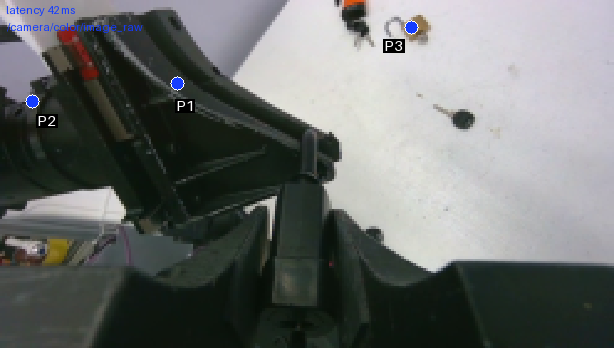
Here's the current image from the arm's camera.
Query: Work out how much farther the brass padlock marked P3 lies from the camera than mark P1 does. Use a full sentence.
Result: Along the depth axis, the brass padlock marked P3 lies beyond mark P1 by 386 millimetres.
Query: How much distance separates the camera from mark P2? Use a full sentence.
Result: Looking through the camera, mark P2 is about 164 millimetres away.
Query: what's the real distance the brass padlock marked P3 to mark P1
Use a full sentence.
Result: The Euclidean distance from the brass padlock marked P3 to mark P1 measures 497 millimetres.
